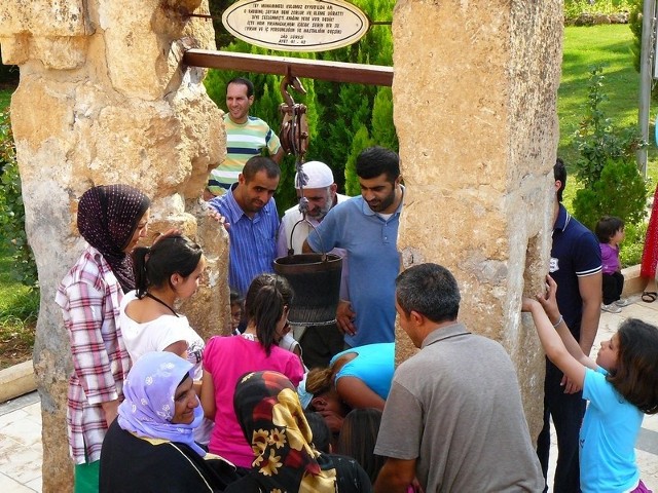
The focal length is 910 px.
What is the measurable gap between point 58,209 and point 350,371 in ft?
5.02

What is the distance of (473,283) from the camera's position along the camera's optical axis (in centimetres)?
328

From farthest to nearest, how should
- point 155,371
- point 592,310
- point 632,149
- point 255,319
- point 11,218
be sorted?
point 632,149 → point 11,218 → point 592,310 → point 255,319 → point 155,371

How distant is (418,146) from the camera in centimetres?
329

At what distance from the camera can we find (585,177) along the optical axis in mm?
8836

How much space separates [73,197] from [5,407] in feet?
7.96

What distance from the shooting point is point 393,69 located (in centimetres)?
338

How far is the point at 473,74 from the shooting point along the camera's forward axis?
3105mm

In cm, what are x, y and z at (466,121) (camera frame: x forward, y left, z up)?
(316, -48, 43)

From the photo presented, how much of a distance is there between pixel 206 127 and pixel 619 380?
2.18m

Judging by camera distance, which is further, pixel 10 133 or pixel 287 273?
pixel 10 133

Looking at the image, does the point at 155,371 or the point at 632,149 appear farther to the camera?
the point at 632,149

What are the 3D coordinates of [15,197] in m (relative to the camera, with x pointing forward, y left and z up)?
(7.11, 2.44, 0.38)

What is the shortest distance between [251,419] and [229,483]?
1.36ft

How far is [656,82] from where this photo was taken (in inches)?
552

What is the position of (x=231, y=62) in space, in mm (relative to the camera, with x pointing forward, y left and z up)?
(3820, 408, 774)

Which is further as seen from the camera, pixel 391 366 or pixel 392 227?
pixel 392 227

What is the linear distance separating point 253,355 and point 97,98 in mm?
1361

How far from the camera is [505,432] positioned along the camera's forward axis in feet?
9.38

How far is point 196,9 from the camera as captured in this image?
412cm

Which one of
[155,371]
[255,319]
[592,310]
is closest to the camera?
[155,371]

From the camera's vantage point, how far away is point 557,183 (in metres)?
4.43

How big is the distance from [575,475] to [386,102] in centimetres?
409
